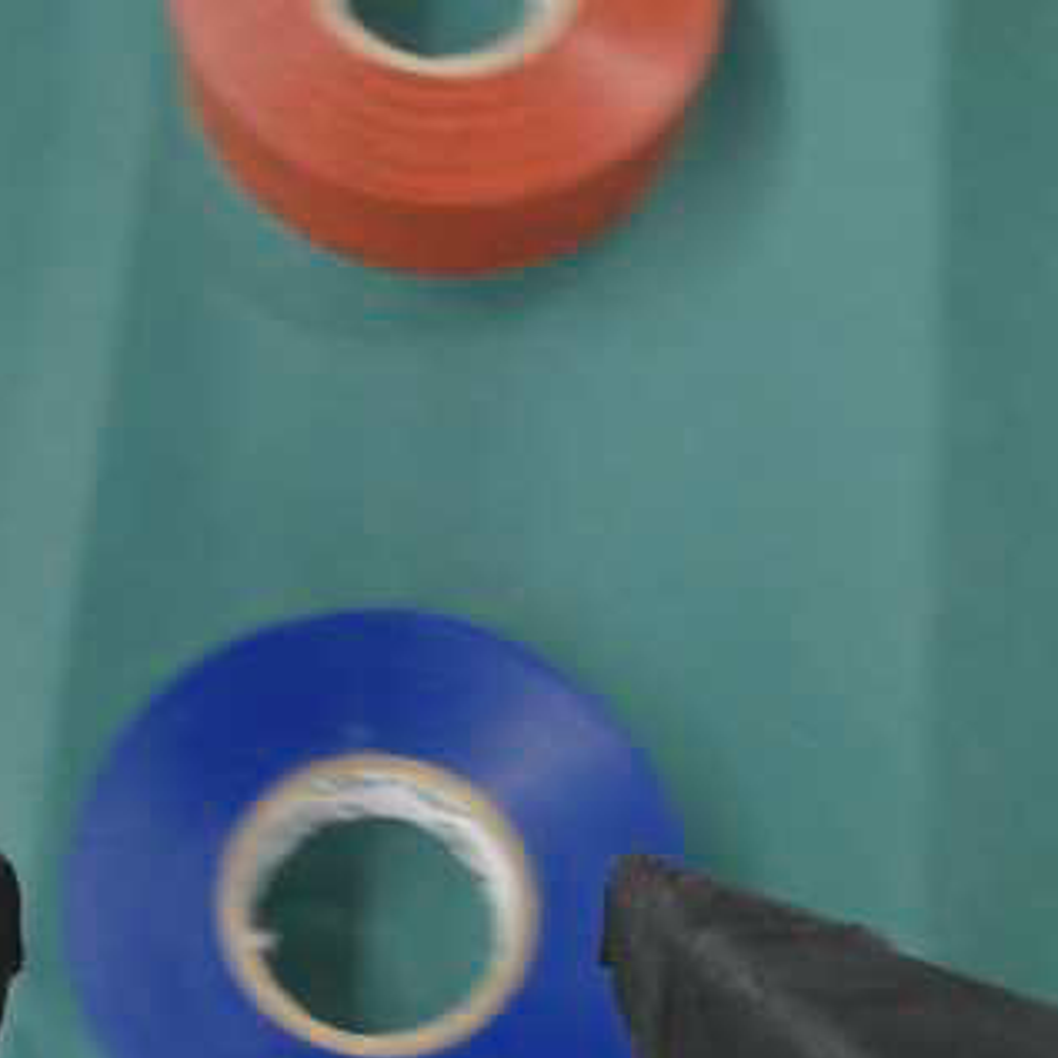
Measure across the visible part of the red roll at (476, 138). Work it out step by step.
True span ≈ 6.3 cm
Edges: (208, 138), (672, 138)
Span in the image = 672 - 208 = 464 px
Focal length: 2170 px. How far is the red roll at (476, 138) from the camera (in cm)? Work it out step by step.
Distance = focal length × true span / span in the image = 2170 × 6.3 / 464 = 29.5 cm
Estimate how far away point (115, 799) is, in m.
0.261
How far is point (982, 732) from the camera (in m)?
0.284
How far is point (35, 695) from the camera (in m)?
0.284
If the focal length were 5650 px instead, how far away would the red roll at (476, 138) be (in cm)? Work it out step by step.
Distance = focal length × true span / span in the image = 5650 × 6.3 / 464 = 76.7 cm
